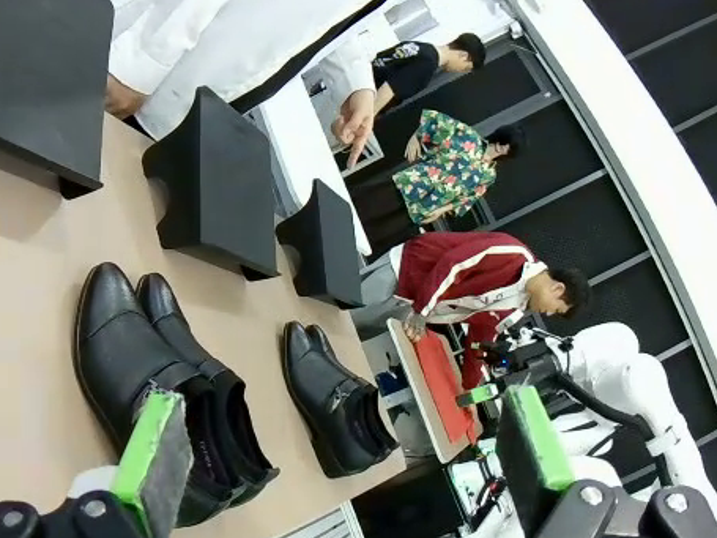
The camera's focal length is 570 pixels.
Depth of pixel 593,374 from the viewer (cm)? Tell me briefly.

Depth: 91.7 centimeters.

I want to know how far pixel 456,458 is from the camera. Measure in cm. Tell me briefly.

About 229.6 centimeters from the camera.

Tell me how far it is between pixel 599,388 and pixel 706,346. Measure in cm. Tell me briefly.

I get 378.1 centimeters.

